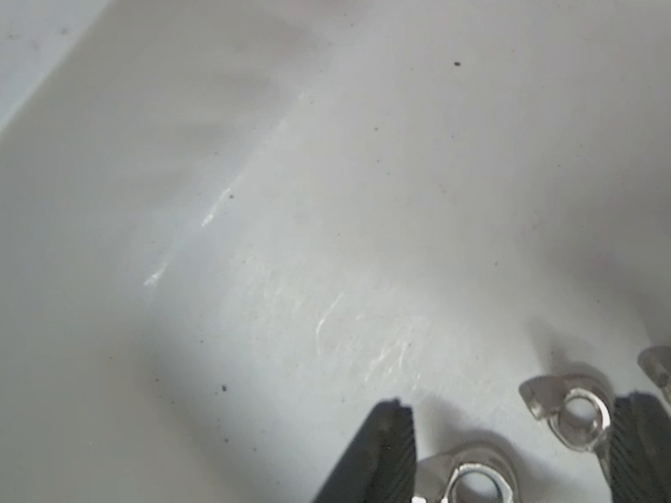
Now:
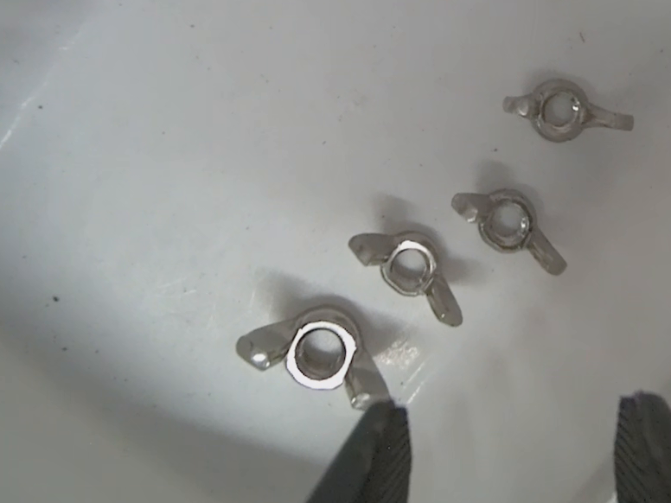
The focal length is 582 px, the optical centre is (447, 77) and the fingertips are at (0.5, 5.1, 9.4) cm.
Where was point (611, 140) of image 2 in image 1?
out of view
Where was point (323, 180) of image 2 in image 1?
[492, 303]
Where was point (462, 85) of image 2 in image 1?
[653, 217]
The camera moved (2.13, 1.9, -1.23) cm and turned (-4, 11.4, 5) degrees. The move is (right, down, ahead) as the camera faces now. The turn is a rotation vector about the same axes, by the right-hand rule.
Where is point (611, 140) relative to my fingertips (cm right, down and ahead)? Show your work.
Same point in image 1: out of view, so can't triangulate
Depth by eye ≈ 16.8 cm
Right of the camera = (x - centre x) · depth / focal length = (611 - 447) · 16.8 / 582 = 4.7 cm
Down from the camera = (y - centre y) · depth / focal length = (140 - 77) · 16.8 / 582 = 1.8 cm
From the fingertips = (right, down, depth) - fingertips = (4.7, 1.8, 16.8) - (0.5, 5.1, 9.4) = (4.2, -3.3, 7.4) cm
Between the fingers? no
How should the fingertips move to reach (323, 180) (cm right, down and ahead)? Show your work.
Same point in image 1: (492, 303)
Lens distortion: small, but non-square pixels can throw off triangulation
Depth by eye ≈ 15.9 cm
Right of the camera ≈ -3.4 cm
Down from the camera ≈ 2.6 cm
From the fingertips = (right, down, depth) - fingertips = (-3.4, 2.6, 15.9) - (0.5, 5.1, 9.4) = (-3.9, -2.5, 6.5) cm
Between the fingers? no
